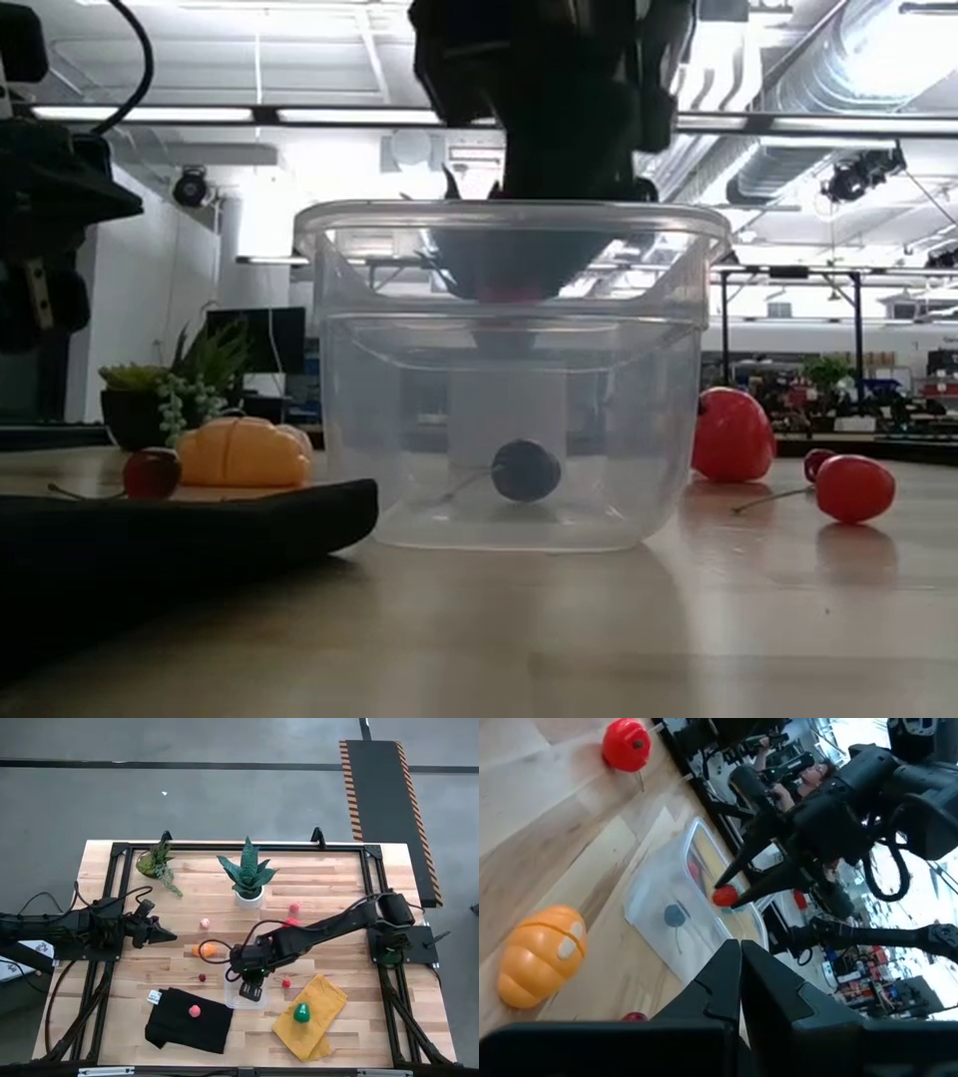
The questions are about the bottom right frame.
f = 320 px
<question>Determine the physical width of the orange toy pumpkin located at <542, 955>. Give it in centimetres.</question>
<answer>around 4.3 cm</answer>
<question>What is the depth value of the orange toy pumpkin located at <542, 955>, in centimetres?</question>
<answer>around 18.3 cm</answer>
